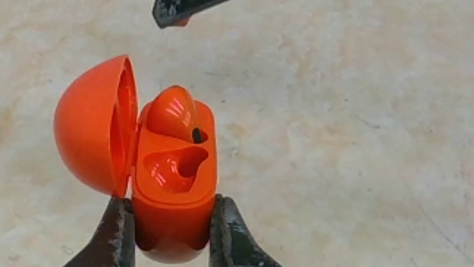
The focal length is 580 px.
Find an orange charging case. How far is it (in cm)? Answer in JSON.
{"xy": [110, 145], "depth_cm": 12.4}
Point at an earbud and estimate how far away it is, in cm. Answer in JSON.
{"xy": [172, 115], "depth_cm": 14.5}
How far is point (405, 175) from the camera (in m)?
0.449
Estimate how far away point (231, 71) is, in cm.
54.8
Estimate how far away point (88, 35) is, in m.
0.596
